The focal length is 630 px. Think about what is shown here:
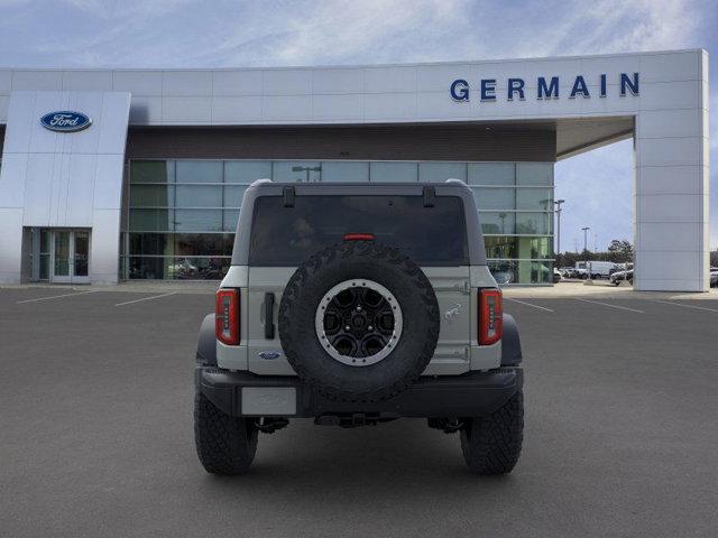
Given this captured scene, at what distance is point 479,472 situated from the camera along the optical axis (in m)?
4.18

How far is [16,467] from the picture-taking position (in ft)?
14.2

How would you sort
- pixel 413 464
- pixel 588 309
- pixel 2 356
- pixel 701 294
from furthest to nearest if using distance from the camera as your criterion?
pixel 701 294
pixel 588 309
pixel 2 356
pixel 413 464

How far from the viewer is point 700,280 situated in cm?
2703

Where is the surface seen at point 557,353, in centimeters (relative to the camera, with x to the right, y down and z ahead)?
(302, 129, 968)

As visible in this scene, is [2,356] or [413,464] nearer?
[413,464]

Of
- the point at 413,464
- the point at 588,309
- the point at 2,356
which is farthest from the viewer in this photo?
the point at 588,309

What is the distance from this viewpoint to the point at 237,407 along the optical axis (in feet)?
12.1

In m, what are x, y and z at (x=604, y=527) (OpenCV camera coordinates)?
(1.32, 1.39, 3.41)

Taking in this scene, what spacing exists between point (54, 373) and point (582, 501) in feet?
21.2

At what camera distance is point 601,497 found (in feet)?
12.6

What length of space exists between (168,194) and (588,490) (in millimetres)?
29074

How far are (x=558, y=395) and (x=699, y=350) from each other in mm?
4853

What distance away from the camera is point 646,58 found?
88.8 feet

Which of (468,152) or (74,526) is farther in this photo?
(468,152)

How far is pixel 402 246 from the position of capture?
400 centimetres

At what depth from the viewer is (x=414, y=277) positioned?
11.2 feet

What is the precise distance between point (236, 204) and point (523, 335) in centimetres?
2092

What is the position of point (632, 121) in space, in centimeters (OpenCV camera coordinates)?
(1209, -653, 2808)

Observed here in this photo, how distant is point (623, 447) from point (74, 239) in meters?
28.9

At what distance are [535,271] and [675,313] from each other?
42.9ft

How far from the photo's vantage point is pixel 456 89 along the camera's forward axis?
27.8m

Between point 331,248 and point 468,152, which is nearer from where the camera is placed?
point 331,248
